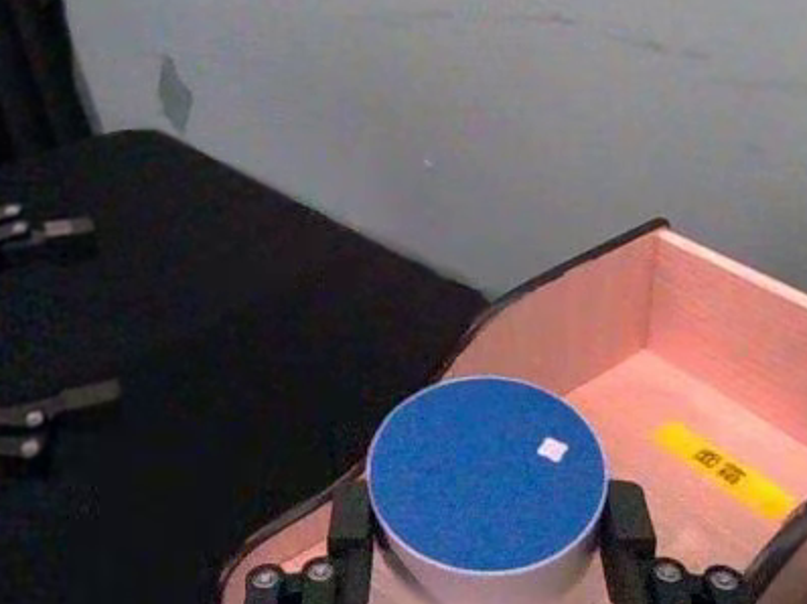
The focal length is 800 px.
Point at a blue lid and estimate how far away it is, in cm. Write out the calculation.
Location: (485, 471)
Opposite edges: (368, 474), (605, 474)
Size in the image = 605 - 368 = 237 px
Actual size ≈ 4.6 cm
Depth = focal length * actual size / size in the image = 800 * 4.6 / 237 = 15.5 cm
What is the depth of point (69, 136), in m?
0.879
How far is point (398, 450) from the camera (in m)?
0.157
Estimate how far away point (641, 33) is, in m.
0.346
